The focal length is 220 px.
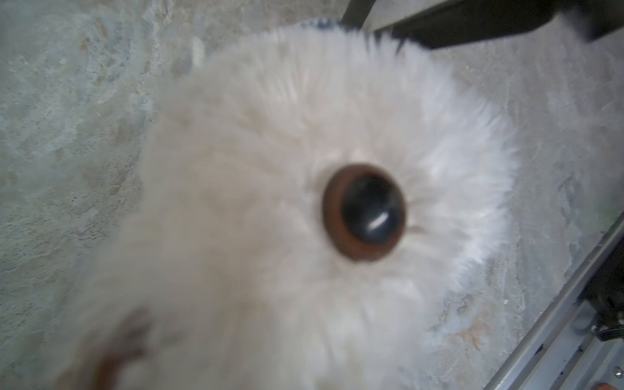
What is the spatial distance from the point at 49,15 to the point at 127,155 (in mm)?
137

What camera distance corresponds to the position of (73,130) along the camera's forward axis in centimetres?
17.6

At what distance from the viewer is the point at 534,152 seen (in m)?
0.26

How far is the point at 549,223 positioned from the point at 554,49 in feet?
0.74

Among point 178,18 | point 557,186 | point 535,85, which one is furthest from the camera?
point 535,85

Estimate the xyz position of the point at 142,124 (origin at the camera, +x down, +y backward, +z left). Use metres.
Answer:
(-0.066, -0.186, 0.135)

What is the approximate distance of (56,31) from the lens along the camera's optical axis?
18.7 centimetres

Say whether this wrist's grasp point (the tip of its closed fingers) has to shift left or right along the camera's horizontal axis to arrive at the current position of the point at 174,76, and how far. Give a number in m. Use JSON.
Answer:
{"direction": "left", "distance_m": 0.114}

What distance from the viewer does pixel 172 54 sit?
0.20 m

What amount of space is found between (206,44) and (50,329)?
24.8 centimetres

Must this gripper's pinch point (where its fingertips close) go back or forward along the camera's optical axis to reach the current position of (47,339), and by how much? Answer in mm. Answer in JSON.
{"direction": "forward", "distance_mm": 58}

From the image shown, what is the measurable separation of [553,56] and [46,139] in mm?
562

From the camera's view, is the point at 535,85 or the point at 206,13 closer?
the point at 206,13

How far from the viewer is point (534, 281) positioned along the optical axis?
0.748 feet

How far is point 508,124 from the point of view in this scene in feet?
0.84

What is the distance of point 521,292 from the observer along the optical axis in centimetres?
22.3

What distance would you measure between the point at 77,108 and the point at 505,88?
0.44 meters

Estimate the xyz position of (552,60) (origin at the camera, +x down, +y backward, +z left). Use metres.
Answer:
(-0.180, -0.286, -0.328)

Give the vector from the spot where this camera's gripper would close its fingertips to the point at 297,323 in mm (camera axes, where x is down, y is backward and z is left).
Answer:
(-22, 36, 0)

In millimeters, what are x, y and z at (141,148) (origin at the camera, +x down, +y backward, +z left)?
(-47, -183, 133)

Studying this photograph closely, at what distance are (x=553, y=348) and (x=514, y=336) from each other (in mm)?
45

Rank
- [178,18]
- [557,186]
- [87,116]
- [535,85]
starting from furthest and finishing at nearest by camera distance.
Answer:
[535,85] → [557,186] → [178,18] → [87,116]

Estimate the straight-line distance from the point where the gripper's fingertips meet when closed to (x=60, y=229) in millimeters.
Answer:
197

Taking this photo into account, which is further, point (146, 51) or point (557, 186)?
point (557, 186)

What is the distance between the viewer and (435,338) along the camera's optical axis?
0.656 ft

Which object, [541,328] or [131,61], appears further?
[541,328]

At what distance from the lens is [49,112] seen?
0.18m
